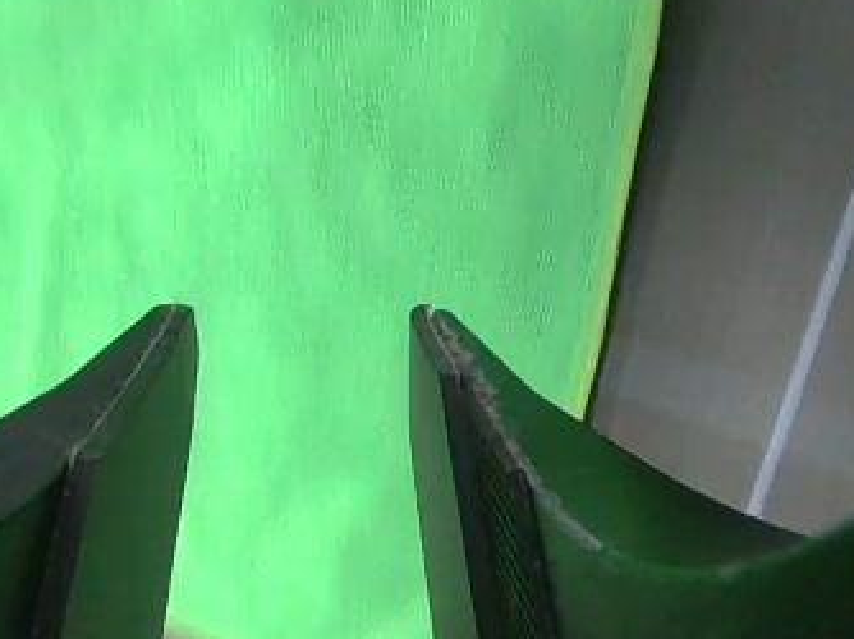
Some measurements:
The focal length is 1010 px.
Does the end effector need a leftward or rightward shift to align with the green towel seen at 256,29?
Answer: left
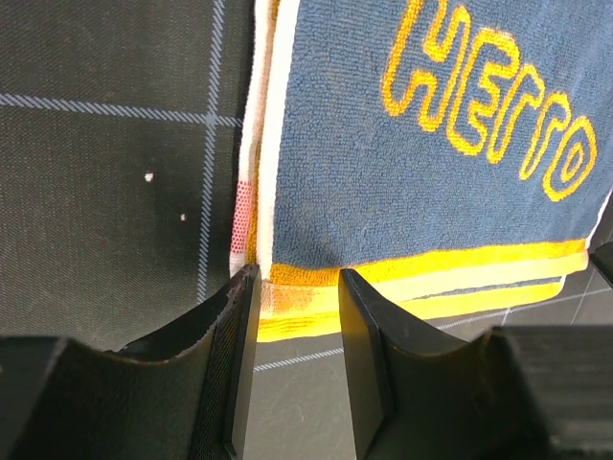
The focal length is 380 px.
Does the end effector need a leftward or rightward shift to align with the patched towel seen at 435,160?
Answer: right
